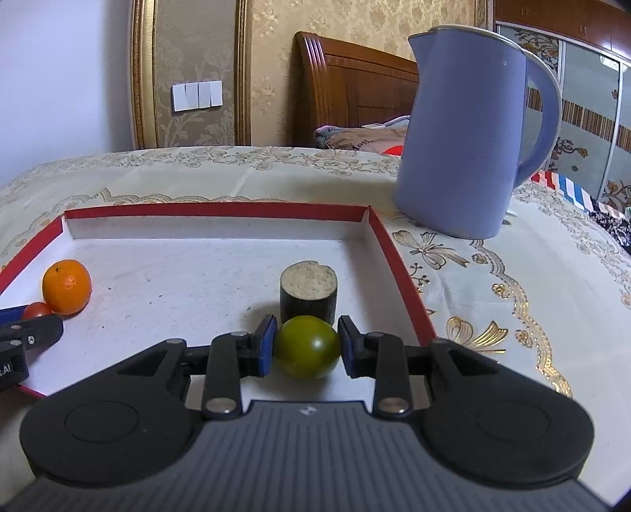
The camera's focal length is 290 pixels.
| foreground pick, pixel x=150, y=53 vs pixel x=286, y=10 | pixel x=150, y=53 |
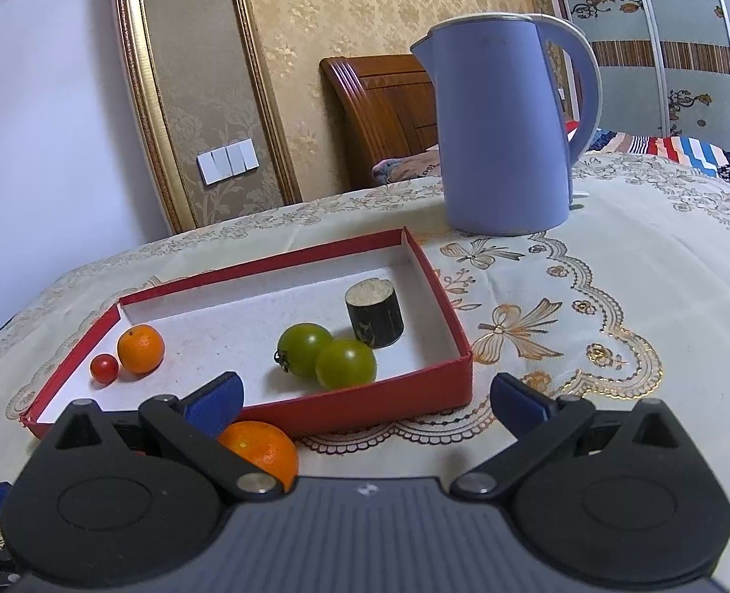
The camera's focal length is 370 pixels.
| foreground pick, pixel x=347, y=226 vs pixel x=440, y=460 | pixel x=440, y=460 |
